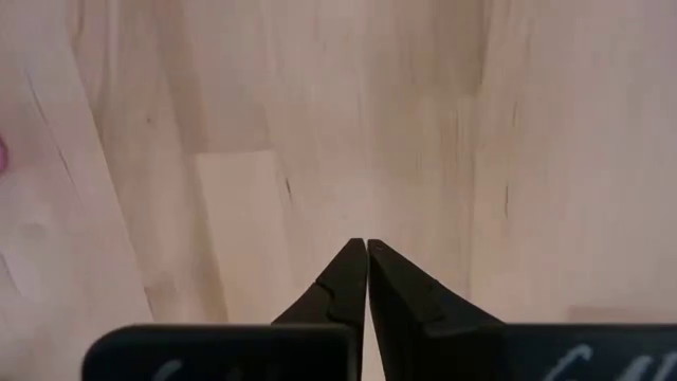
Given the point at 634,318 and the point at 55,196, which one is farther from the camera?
the point at 55,196

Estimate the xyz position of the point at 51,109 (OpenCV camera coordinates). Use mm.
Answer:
(-146, -43, 174)

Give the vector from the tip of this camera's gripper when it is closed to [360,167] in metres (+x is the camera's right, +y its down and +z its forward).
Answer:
(0.000, -0.031, 0.049)

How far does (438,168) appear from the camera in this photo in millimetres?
153

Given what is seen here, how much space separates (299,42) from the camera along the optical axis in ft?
0.476

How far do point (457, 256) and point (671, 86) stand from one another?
0.345 feet

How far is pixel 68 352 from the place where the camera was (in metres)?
0.231

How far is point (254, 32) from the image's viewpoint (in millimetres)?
146

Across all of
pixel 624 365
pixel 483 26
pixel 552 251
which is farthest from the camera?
pixel 552 251

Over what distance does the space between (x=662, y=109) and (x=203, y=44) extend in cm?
18.9

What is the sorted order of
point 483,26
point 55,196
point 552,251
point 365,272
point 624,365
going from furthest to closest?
point 55,196 > point 552,251 > point 483,26 > point 365,272 > point 624,365

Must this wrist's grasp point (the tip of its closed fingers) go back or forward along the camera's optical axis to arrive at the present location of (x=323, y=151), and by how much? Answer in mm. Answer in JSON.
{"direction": "forward", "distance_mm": 50}

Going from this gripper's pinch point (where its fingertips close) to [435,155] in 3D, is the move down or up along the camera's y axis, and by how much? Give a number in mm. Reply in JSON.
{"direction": "up", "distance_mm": 36}

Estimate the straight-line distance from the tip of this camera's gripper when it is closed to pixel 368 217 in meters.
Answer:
0.057

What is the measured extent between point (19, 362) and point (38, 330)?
0.039m

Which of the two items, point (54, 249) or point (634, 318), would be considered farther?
point (54, 249)

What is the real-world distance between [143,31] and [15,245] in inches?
6.31

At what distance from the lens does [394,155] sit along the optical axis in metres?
0.154

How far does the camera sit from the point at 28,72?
0.169 m

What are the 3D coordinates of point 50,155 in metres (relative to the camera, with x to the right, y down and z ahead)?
(-0.154, -0.021, 0.183)

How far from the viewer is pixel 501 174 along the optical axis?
149 mm

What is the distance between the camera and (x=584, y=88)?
0.134 m

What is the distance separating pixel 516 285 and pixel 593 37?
4.33 inches

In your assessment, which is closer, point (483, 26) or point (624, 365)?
point (624, 365)

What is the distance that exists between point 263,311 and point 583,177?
0.171 m

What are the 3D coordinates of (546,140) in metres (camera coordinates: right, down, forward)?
(0.088, -0.022, 0.142)

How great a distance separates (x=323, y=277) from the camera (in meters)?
0.077
